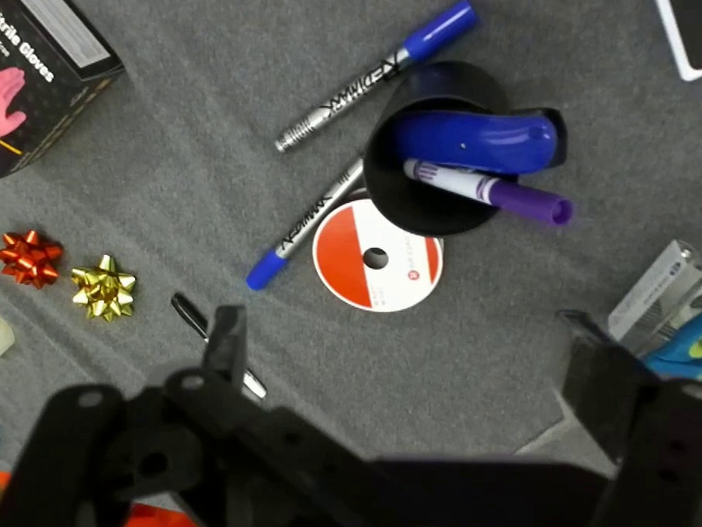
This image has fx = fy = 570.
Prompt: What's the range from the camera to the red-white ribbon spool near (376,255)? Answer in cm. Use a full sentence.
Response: Measured from the camera, the red-white ribbon spool near (376,255) is 44.4cm away.

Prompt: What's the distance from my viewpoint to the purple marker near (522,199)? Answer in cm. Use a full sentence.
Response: Measured from the camera, the purple marker near (522,199) is 28.4cm away.

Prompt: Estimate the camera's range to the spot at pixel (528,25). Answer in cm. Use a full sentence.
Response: The camera sees the spot at pixel (528,25) at a depth of 36.6cm.

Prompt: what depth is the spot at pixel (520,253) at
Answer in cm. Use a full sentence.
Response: In camera coordinates, the spot at pixel (520,253) has a depth of 44.3cm.

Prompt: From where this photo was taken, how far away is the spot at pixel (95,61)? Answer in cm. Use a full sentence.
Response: From the look of it, the spot at pixel (95,61) is 40.3cm from the camera.

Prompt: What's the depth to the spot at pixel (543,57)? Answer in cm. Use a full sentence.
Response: In camera coordinates, the spot at pixel (543,57) has a depth of 37.3cm.

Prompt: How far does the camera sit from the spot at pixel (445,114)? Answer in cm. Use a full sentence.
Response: The image puts the spot at pixel (445,114) at a depth of 31.4cm.

